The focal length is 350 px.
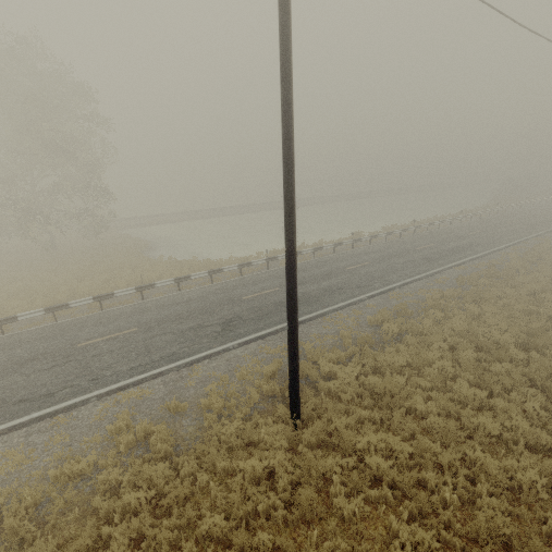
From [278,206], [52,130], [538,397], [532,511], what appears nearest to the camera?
[532,511]

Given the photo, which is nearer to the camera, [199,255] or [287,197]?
[287,197]

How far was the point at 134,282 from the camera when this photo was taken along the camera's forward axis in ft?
69.4

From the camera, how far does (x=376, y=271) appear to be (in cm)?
2079

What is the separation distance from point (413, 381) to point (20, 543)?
10.2m

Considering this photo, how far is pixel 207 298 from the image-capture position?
58.1 ft

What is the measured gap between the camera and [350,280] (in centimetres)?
1946

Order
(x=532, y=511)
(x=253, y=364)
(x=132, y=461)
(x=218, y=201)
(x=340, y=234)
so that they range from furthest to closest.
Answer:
(x=218, y=201)
(x=340, y=234)
(x=253, y=364)
(x=132, y=461)
(x=532, y=511)

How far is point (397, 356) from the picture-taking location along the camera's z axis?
1133 cm

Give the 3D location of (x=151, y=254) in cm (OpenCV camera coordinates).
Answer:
(-1084, -185, 3066)

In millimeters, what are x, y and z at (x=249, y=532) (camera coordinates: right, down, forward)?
(-476, 4687, 6125)

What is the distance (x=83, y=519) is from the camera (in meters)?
6.78

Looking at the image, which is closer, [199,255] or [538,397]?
[538,397]

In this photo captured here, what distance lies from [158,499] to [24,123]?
29733 millimetres

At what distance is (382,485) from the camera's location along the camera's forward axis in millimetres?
7114

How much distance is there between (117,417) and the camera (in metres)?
9.38

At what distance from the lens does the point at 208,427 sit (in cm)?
914

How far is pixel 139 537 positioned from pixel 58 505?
6.52 feet

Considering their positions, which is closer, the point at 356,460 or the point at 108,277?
the point at 356,460

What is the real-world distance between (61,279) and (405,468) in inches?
895

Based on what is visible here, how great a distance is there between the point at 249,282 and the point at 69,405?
37.6 feet
